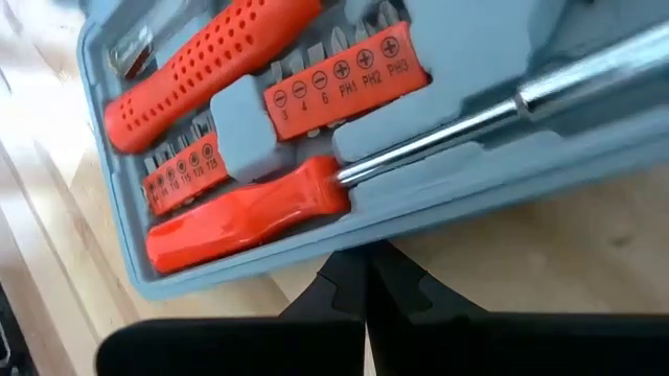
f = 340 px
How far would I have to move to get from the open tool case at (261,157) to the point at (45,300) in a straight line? Just about 245 millimeters.
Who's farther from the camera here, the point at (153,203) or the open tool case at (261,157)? The point at (153,203) is deeper.
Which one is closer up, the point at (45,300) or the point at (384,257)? The point at (384,257) is nearer.
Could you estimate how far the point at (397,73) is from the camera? About 85 millimeters from the camera.
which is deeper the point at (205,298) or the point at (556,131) It would be the point at (205,298).
